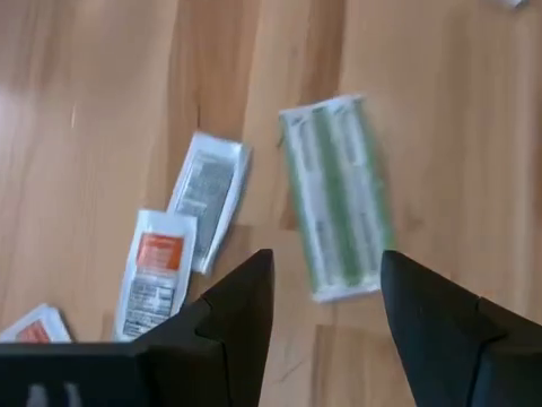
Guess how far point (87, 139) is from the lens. 194 mm.
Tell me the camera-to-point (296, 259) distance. 167 mm.
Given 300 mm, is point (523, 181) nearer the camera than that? Yes.
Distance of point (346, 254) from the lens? 163 mm.
